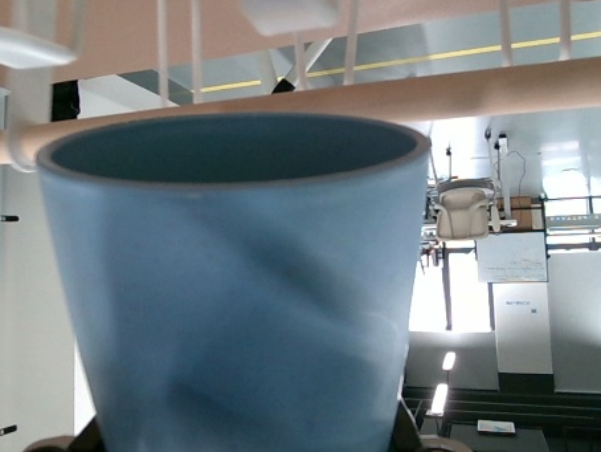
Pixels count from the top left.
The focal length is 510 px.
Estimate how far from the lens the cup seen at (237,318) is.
3.6 inches.
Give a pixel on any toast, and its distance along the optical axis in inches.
No toast visible.
